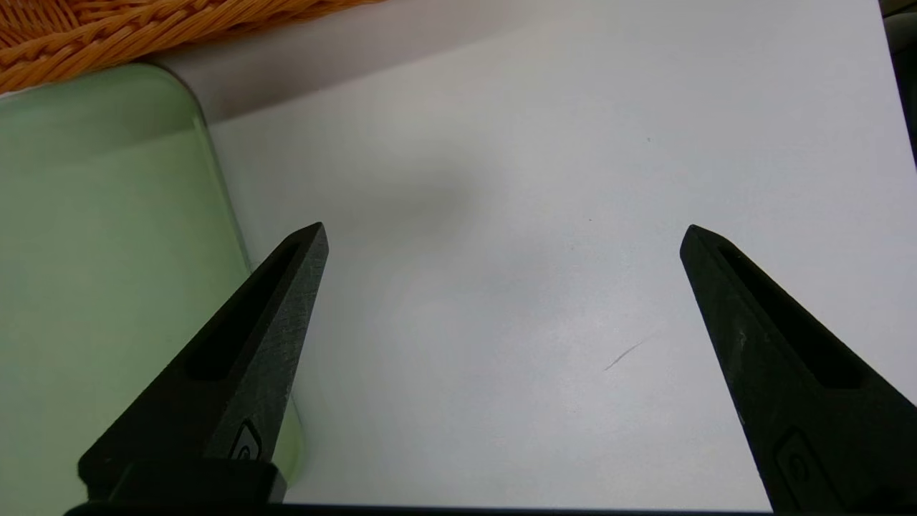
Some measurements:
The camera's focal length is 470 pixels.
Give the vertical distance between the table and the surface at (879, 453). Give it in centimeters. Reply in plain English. Relative to the table, the height of the surface at (879, 453) is 22.1cm.
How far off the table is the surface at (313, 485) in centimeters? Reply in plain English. The surface at (313, 485) is 0.0cm above the table.
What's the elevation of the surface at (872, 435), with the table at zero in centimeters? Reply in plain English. The surface at (872, 435) is 21.9cm above the table.
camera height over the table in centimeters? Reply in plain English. The camera is 28.1cm above the table.
